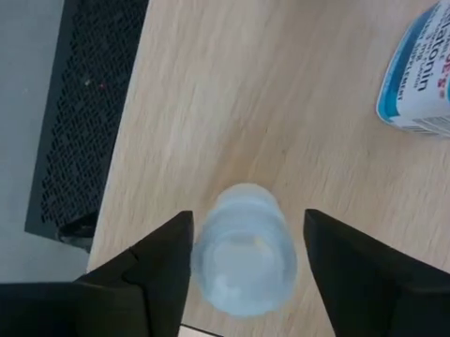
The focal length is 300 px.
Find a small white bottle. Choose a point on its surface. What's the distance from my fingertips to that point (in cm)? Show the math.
Where the fingertips would meet: at (248, 225), depth ≈ 11.0 cm
Small white bottle: at (243, 263), depth ≈ 8.8 cm
Forward = object depth − fingertip depth = 8.8 − 11.0 = -2.2 cm
Right of the fingertips ≈ -0.4 cm
Down from the fingertips ≈ 0.8 cm
Distance = √(forward² + right² + down²) = √((-2.2)² + (-0.4)² + 0.8²) = 2.4 cm
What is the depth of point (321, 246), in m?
0.090
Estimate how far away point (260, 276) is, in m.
0.088
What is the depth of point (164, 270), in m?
0.069
